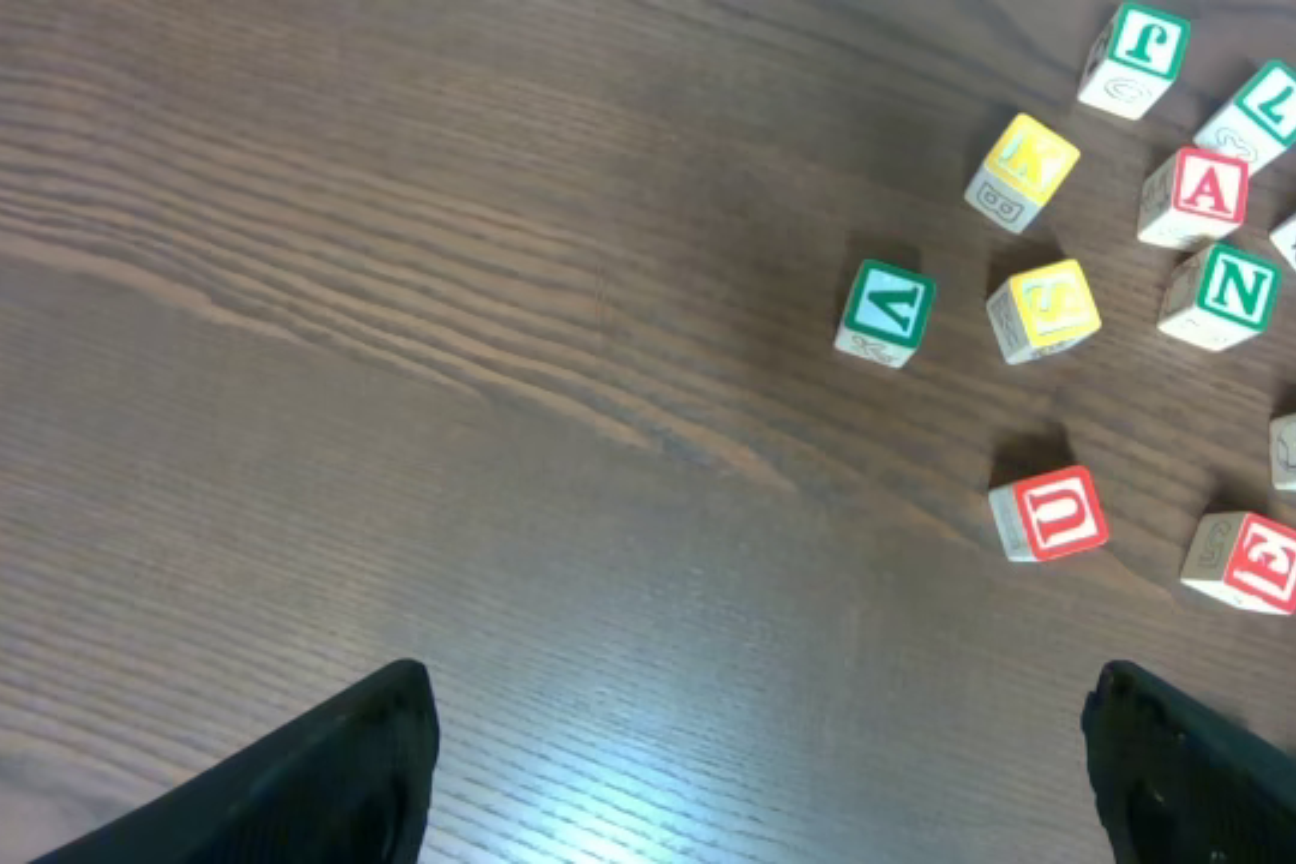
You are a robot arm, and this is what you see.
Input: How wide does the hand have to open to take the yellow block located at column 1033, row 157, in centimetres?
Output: 2.9 centimetres
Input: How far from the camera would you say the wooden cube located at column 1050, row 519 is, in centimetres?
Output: 29.0 centimetres
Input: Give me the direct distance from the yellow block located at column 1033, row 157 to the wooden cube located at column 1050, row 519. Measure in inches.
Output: 5.7 inches
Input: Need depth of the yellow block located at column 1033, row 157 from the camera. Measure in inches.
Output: 12.3 inches
